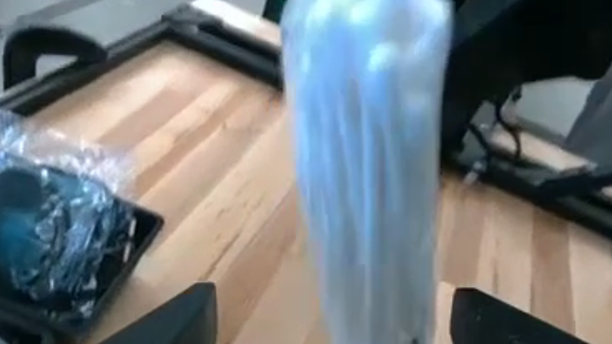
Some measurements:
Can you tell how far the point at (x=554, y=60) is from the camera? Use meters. 0.179 meters.
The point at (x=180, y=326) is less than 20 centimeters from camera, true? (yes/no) Yes.
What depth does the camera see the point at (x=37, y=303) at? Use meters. Somewhere near 0.313 meters.
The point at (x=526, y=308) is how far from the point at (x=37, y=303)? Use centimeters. I'd say 41.3 centimeters.
